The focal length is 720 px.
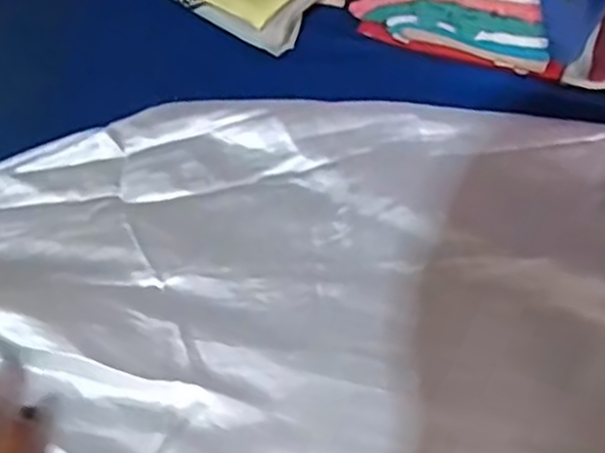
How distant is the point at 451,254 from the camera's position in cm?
58.1

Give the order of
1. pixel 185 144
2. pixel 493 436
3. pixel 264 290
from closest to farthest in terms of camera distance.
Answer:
pixel 493 436
pixel 264 290
pixel 185 144

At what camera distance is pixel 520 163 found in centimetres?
62.7

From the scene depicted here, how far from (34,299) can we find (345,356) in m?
0.242

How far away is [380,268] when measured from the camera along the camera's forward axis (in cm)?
57.5

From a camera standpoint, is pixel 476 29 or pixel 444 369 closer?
pixel 444 369

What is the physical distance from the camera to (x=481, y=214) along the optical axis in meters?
0.604

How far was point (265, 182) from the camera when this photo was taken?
624mm

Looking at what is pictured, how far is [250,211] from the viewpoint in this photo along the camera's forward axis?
1.992 ft

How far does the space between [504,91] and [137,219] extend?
36.0 centimetres

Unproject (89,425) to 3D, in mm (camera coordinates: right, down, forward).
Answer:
(-156, 146, 502)

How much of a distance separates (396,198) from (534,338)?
0.156 metres

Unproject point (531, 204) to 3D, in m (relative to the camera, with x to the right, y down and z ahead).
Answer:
(0.187, -0.016, 0.611)

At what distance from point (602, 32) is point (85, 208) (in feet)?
1.558

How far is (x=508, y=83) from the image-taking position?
701 mm

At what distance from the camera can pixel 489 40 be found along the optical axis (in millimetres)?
671

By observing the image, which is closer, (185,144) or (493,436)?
(493,436)

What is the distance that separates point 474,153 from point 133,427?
36.0cm

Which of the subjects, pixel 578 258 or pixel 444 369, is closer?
pixel 444 369

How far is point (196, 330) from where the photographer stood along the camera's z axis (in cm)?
53.8

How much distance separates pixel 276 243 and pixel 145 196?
120 millimetres

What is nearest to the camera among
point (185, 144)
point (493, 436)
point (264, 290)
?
point (493, 436)

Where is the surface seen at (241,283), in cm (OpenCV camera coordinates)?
(-5.0, 4.7, 56.8)
